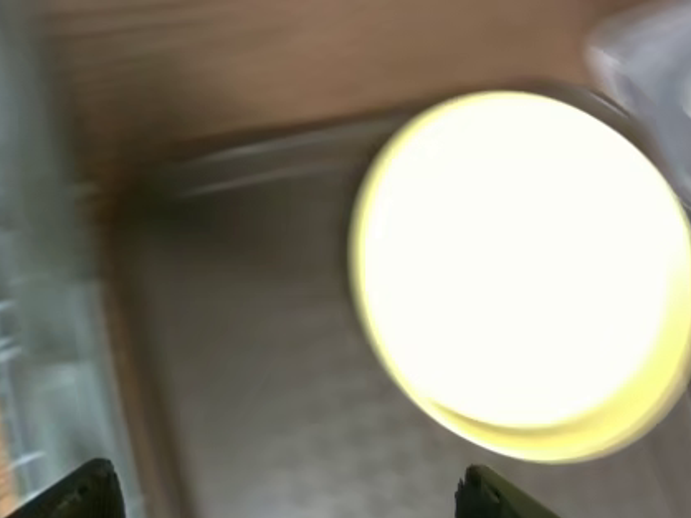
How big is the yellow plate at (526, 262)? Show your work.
Real size ≈ 19.6 cm
Edge pixels: (456, 99), (598, 454)
Size in pixels = sqrt((598 - 456)^2 + (454 - 99)^2) = 382 px
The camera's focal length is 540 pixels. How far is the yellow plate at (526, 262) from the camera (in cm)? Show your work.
Depth = focal length * real size / size in pixels = 540 * 19.6 / 382 = 27.7 cm
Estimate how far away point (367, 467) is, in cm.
26.2
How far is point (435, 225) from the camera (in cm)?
28.5
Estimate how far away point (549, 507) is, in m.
0.27
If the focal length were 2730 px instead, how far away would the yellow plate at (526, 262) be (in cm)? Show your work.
Depth = focal length * real size / size in pixels = 2730 * 19.6 / 382 = 140.1 cm
